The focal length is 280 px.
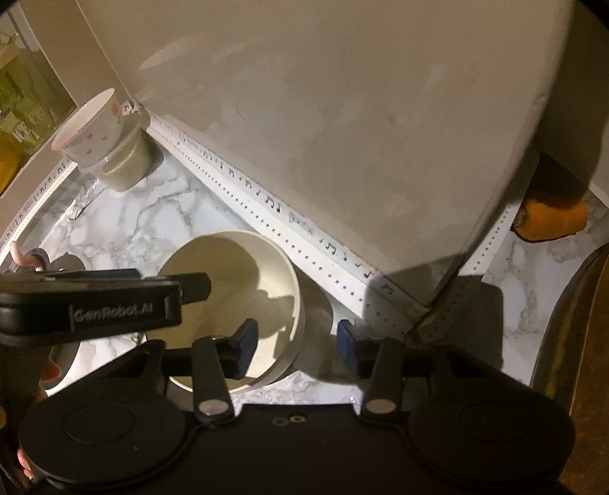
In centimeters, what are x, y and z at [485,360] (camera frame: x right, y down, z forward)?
(13.7, 7.6, 16.4)

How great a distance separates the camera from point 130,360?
73 millimetres

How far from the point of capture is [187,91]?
0.15m

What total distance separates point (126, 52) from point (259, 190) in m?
0.21

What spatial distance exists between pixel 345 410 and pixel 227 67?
126mm

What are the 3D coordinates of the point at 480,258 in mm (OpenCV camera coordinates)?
(110, 1, 145)

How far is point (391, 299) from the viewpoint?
139mm

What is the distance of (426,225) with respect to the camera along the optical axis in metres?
0.08

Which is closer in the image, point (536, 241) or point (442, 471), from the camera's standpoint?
point (442, 471)

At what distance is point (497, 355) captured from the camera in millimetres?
163

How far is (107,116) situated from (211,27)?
0.852ft

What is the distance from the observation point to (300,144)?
0.344 feet

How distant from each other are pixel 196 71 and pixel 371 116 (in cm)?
10.9

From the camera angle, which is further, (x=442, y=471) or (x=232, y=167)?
(x=232, y=167)

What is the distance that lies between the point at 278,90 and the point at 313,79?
0.02 metres

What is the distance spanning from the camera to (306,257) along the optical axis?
0.17m

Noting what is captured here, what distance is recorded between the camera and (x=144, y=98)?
0.27 m

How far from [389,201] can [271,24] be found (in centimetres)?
6.7

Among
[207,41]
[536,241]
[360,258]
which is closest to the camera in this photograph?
[207,41]

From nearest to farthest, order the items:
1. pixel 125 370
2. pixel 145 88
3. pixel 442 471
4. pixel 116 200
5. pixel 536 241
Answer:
pixel 442 471
pixel 125 370
pixel 536 241
pixel 145 88
pixel 116 200

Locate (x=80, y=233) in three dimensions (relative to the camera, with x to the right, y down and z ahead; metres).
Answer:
(-0.311, -0.033, 0.314)

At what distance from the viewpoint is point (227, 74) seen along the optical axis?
10.0 cm

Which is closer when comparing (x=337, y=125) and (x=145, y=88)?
(x=337, y=125)
